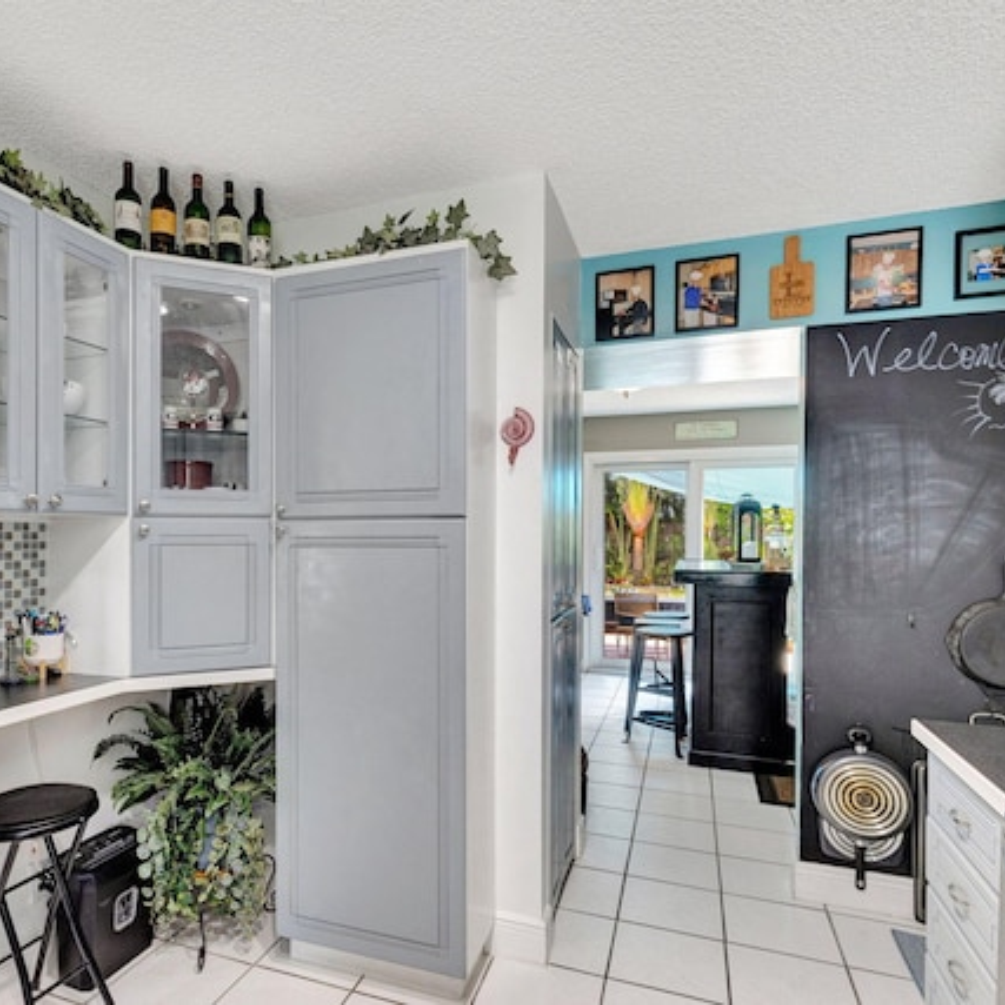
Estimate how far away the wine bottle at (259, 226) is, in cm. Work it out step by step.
Edge pixels: (260, 186), (259, 266)
True span ≈ 28.3 cm
Span in the image = √((260 - 259)² + (266 - 186)²) = 80 px
Focal length ≈ 710 px
Distance from the camera = focal length · true span / span in the image = 710 · 28.3 / 80 = 251.2 cm
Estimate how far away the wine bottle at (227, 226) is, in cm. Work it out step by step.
Edge pixels: (229, 179), (229, 263)
True span ≈ 29.4 cm
Span in the image = 263 - 179 = 84 px
Distance from the camera = focal length · true span / span in the image = 710 · 29.4 / 84 = 248.5 cm
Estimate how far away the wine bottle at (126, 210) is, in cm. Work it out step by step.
Edge pixels: (130, 160), (127, 247)
True span ≈ 28.5 cm
Span in the image = √((130 - 127)² + (247 - 160)²) = 87 px
Distance from the camera = focal length · true span / span in the image = 710 · 28.5 / 87 = 232.6 cm
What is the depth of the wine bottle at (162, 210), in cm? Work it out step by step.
Edge pixels: (163, 166), (162, 253)
True span ≈ 29.7 cm
Span in the image = √((163 - 162)² + (253 - 166)²) = 87 px
Distance from the camera = focal length · true span / span in the image = 710 · 29.7 / 87 = 242.4 cm
